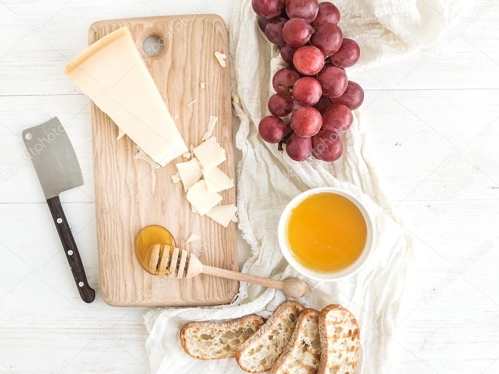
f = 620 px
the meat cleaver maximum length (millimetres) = 203
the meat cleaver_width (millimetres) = 45
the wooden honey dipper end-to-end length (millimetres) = 173
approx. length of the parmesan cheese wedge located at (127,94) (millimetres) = 146
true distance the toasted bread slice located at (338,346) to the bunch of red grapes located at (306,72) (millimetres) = 285
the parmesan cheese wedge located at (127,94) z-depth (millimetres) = 645
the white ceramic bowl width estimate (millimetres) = 98
